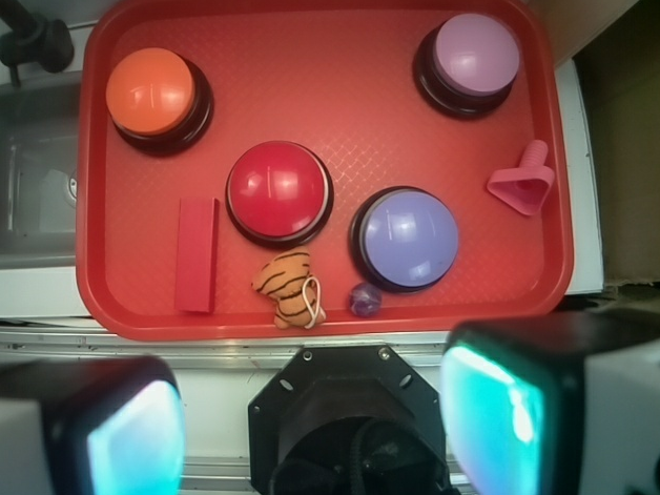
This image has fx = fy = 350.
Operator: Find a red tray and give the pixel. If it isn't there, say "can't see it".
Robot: (332,90)
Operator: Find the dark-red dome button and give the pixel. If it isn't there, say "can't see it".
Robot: (279,192)
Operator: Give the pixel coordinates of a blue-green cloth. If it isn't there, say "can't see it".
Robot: can't see it
